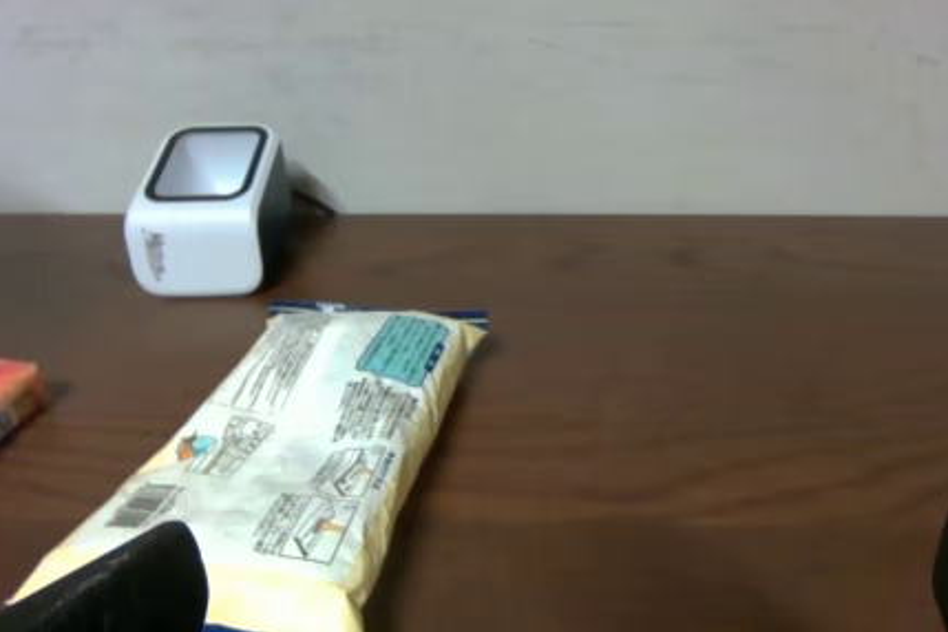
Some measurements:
Q: To approach the white barcode scanner, should a gripper at the image's centre head left or right in the picture?
A: Left.
Q: Swiping the white barcode scanner away from the gripper: right or left, from the camera's view?
A: Left.
